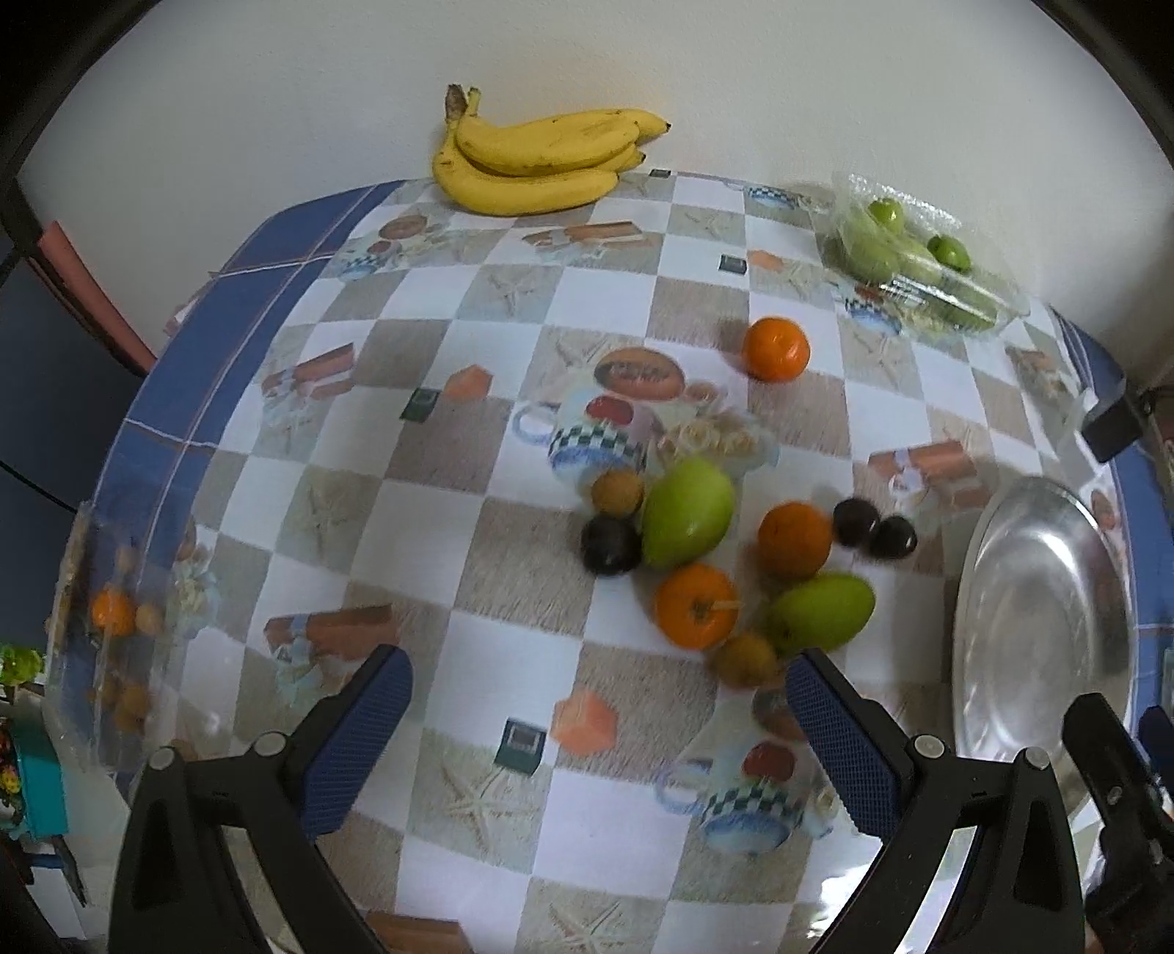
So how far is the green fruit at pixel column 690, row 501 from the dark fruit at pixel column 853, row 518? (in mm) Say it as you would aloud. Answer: eighty-nine millimetres
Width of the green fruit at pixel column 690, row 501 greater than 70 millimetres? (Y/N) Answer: N
